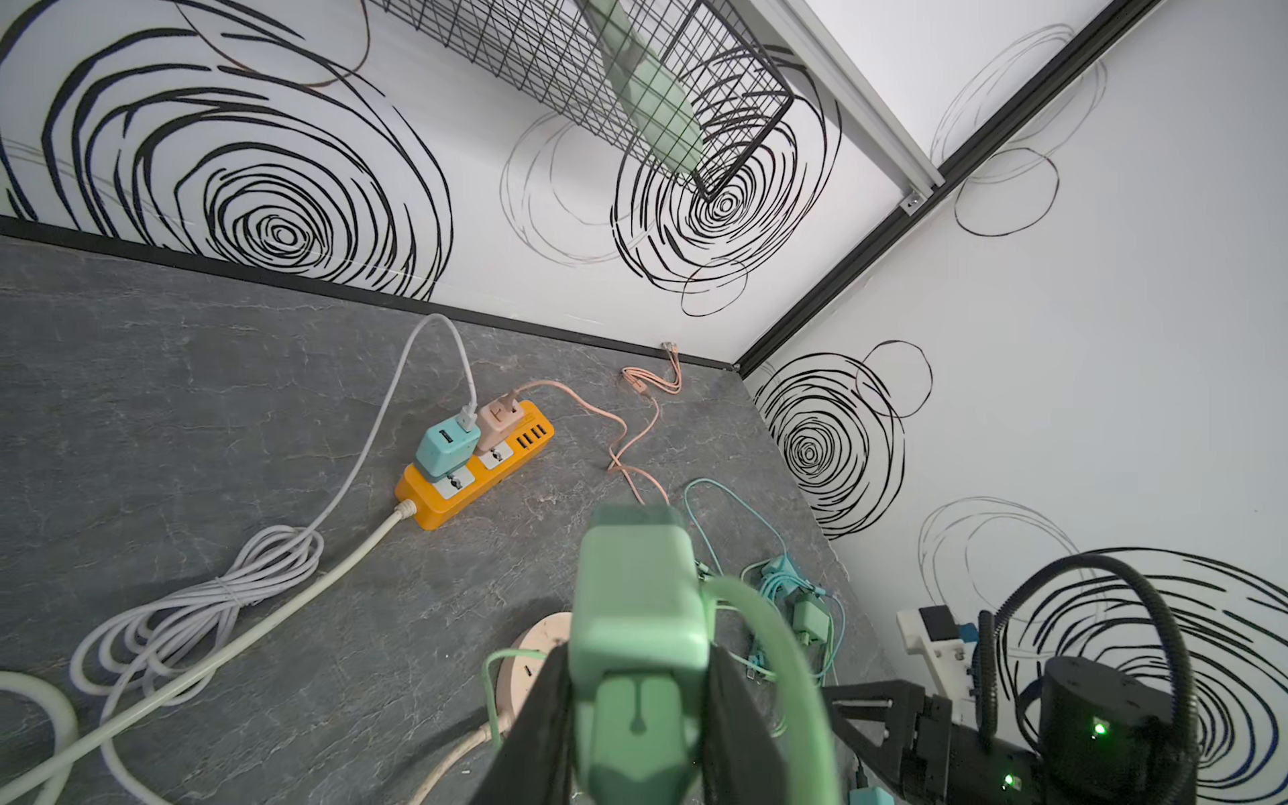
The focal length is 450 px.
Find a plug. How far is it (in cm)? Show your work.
Pixel: (449, 443)
Edges: (428, 480), (459, 422)
Apparent span = √((459 − 428)² + (480 − 422)²) = 66 px
Physical span ≈ 5.0 cm
Distance = focal length × physical span / apparent span = 450 × 5.0 / 66 = 34.1 cm
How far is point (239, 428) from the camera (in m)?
0.344
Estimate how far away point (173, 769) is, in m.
0.240
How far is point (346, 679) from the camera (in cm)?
30.1
